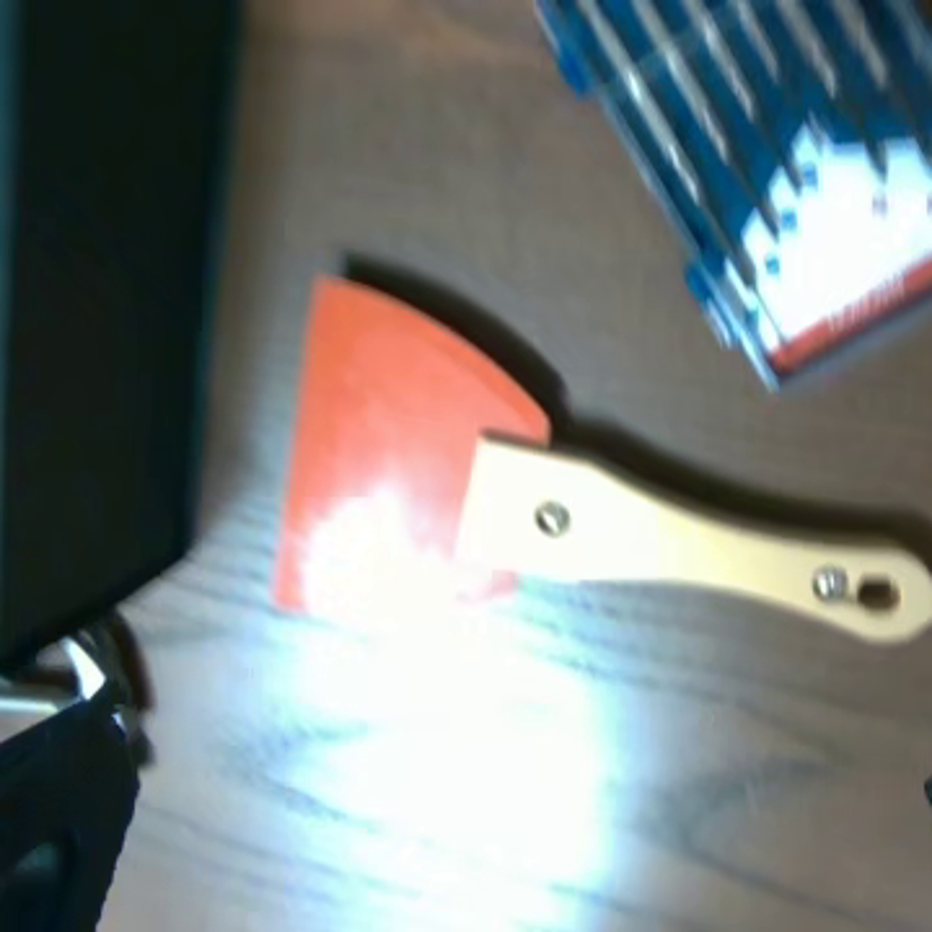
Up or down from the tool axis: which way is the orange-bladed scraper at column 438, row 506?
down
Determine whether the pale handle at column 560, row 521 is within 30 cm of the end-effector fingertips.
Yes.
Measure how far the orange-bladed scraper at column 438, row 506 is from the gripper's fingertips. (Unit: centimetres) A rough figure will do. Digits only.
15
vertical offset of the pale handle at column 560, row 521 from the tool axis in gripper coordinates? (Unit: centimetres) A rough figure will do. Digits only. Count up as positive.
-4
